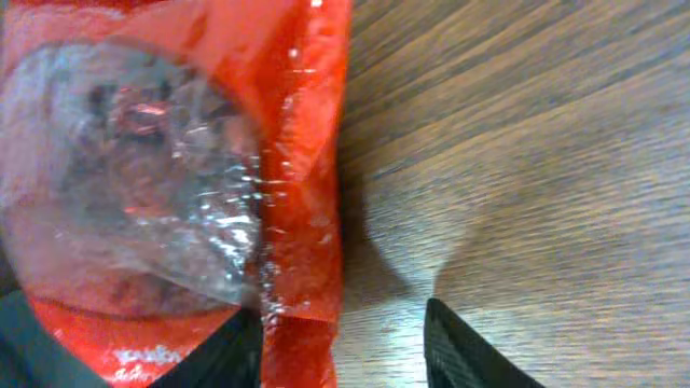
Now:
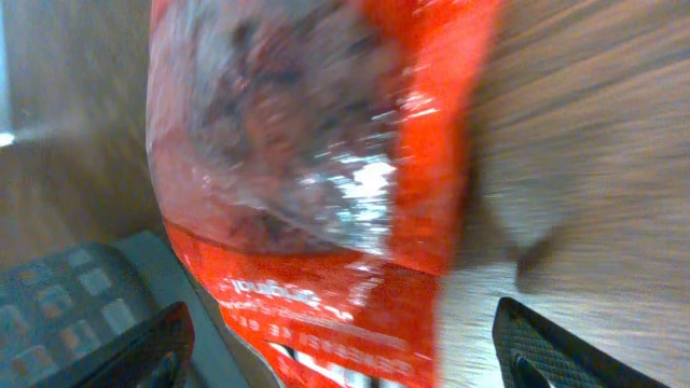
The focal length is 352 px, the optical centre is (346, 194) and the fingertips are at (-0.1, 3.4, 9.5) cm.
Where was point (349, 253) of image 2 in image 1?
[238, 308]
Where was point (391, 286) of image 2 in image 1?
[281, 338]
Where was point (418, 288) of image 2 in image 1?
[308, 337]
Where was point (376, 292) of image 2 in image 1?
[270, 344]
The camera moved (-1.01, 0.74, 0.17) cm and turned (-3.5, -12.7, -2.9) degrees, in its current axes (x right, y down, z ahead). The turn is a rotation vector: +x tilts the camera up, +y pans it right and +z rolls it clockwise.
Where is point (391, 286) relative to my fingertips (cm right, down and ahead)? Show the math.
Match in image 1: (281, 338)
Lens distortion: small
Corrected for the turn = (281, 338) rotated by (3.5, 12.7, 2.9) degrees = (354, 310)
Shift in x = 354 - 391 = -37 px
Pixels from centre = 354 - 346 = 8 px
Depth = (focal length · move right - pixels from centre · move ahead) / shift = (352 · (-1.01) - 8 · 0.17) / (-37) = (-355.52 - 1.36) / (-37) = -356.88 / (-37) = 9.6 cm
Right of the camera = (x - centre x) · depth / focal length = (391 - 346) · 9.6 / 352 = 1.2 cm
Down from the camera = (y - centre y) · depth / focal length = (286 - 194) · 9.6 / 352 = 2.5 cm
Offset = (right, down, depth) - fingertips = (1.2, 2.5, 9.6) - (-0.1, 3.4, 9.5) = (1.3, -0.9, 0.1) cm
Would the fingertips close on that exact spot? yes
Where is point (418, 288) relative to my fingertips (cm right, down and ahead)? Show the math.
Match in image 1: (308, 337)
Lens distortion: small
Corrected for the turn = (308, 337) rotated by (3.5, 12.7, 2.9) degrees = (380, 312)
Shift in x = 380 - 418 = -38 px
Pixels from centre = 380 - 346 = 34 px
Depth = (focal length · move right - pixels from centre · move ahead) / shift = (352 · (-1.01) - 34 · 0.17) / (-38) = (-355.52 - 5.78) / (-38) = -361.3 / (-38) = 9.5 cm
Right of the camera = (x - centre x) · depth / focal length = (418 - 346) · 9.5 / 352 = 1.9 cm
Down from the camera = (y - centre y) · depth / focal length = (288 - 194) · 9.5 / 352 = 2.5 cm
Offset = (right, down, depth) - fingertips = (1.9, 2.5, 9.5) - (-0.1, 3.4, 9.5) = (2.0, -0.9, 0.0) cm
Would the fingertips close on that exact spot? maybe
